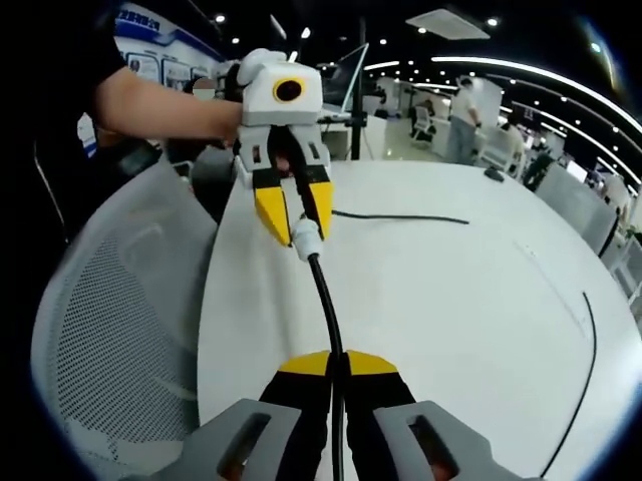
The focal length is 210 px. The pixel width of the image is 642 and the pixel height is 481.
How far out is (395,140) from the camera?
402.8cm

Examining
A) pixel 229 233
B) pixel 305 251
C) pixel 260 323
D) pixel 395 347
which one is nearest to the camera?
pixel 305 251

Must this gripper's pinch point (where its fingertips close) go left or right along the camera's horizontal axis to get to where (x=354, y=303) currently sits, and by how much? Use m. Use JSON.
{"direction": "right", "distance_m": 0.025}

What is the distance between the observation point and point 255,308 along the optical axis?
0.757 feet

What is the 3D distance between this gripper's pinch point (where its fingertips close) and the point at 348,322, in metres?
0.10

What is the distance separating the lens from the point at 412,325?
0.21 m

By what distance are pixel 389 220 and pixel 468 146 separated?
355.9 centimetres

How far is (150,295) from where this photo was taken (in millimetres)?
177

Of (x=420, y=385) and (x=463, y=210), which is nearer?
(x=420, y=385)

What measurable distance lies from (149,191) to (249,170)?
0.20 metres

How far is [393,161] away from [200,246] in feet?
2.03

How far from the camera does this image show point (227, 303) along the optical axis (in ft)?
0.76

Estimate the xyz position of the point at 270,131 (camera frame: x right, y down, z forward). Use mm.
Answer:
(-60, -119, 187)

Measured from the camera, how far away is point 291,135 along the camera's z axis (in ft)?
0.63

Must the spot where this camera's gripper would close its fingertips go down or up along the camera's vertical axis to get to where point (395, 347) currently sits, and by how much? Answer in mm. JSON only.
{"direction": "down", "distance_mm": 40}

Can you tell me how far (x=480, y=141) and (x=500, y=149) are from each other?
656 mm

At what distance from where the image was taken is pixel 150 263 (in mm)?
194

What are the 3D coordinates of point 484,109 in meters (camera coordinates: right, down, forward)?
(2.585, -2.323, 2.256)

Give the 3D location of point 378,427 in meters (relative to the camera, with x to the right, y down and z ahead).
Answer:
(0.014, 0.052, 0.044)

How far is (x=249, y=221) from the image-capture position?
0.37m

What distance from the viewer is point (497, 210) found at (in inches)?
16.99

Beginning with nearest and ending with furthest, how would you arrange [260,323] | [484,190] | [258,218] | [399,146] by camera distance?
[260,323] → [258,218] → [484,190] → [399,146]

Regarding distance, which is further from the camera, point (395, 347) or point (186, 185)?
point (186, 185)

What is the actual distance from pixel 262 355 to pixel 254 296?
0.259 feet

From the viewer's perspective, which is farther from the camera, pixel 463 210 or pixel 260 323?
pixel 463 210

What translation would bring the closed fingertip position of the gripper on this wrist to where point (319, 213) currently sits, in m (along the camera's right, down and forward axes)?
(-0.012, -0.090, 0.049)

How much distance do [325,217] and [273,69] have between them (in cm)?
14.5
